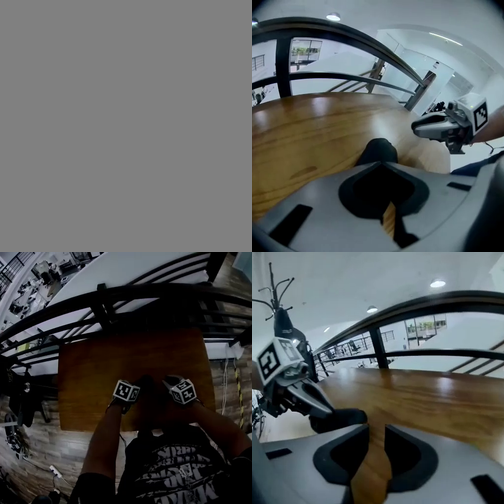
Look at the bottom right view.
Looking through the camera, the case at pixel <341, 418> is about 7 inches away.
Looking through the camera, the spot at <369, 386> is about 15 inches away.
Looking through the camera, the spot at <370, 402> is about 11 inches away.
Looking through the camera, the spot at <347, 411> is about 7 inches away.
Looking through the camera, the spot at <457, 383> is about 9 inches away.
